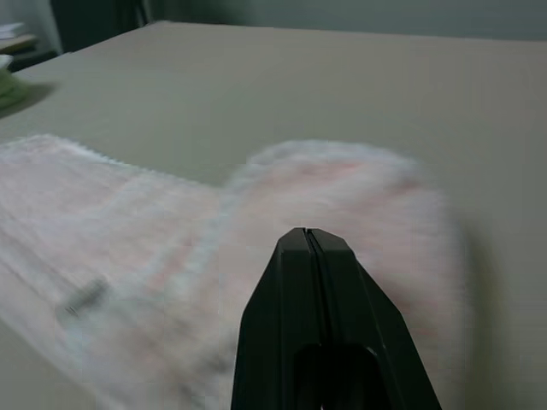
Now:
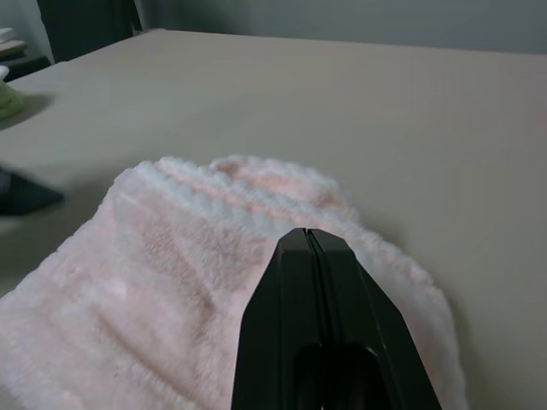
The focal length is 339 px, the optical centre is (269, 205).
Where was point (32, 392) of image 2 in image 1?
out of view
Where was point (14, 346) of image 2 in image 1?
out of view
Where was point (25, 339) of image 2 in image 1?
out of view
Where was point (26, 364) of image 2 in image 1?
out of view
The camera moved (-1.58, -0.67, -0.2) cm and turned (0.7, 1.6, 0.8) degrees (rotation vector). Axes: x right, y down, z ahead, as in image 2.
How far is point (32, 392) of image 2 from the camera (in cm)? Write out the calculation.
Same point in image 1: out of view, so can't triangulate
Depth by eye ≈ 11.9 cm
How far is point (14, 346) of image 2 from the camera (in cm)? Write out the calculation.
Same point in image 1: out of view, so can't triangulate
Depth by eye ≈ 13.2 cm
